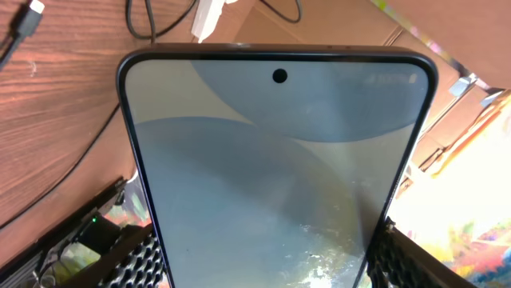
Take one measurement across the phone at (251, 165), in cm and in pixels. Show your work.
Actual span ≈ 7.2 cm
Opposite edges: (137, 165), (405, 165)
Span in the image = 405 - 137 = 268 px
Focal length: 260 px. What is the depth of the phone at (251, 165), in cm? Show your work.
Distance = focal length · actual span / span in the image = 260 · 7.2 / 268 = 7.0 cm
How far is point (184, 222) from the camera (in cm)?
8.0
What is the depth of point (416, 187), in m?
0.976
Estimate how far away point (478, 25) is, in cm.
57.7
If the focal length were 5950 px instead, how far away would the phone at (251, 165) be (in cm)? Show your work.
Distance = focal length · actual span / span in the image = 5950 · 7.2 / 268 = 159.9 cm
